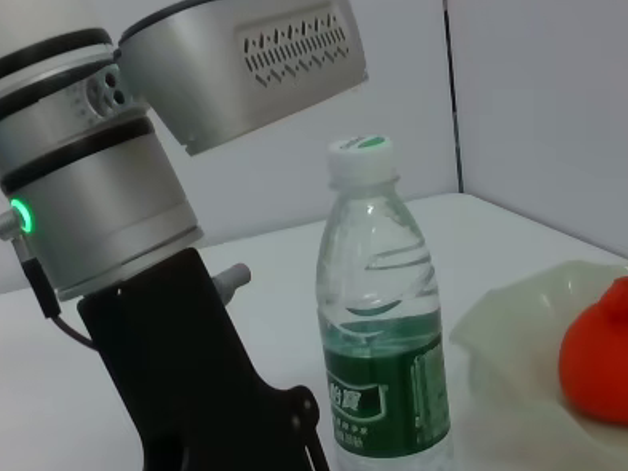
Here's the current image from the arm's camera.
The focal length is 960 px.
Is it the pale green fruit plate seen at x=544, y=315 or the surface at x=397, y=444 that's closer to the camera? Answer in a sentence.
The surface at x=397, y=444 is nearer.
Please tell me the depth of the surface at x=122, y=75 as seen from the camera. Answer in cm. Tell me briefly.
33.0 cm.
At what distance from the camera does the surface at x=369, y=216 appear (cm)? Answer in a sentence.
It's 44.4 cm away.
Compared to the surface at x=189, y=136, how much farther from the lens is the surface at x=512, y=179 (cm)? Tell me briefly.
by 58.0 cm
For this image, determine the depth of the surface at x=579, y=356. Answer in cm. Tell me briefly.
Somewhere near 51.6 cm.
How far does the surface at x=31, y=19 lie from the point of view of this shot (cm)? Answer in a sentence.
The depth is 31.9 cm.
